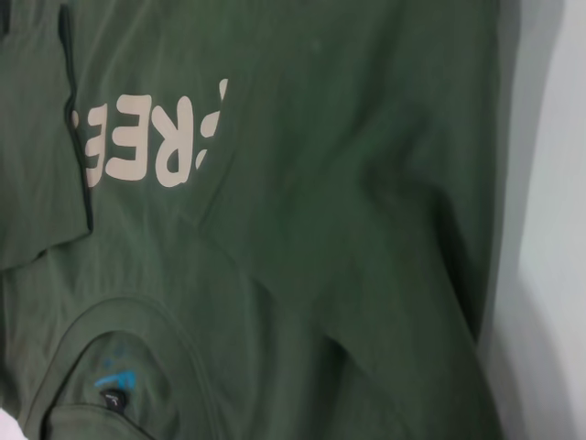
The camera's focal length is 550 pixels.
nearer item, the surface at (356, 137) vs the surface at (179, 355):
The surface at (356, 137)
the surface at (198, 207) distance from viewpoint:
301 mm
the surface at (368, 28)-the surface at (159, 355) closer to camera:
The surface at (368, 28)
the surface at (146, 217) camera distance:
331 mm
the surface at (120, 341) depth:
332 mm
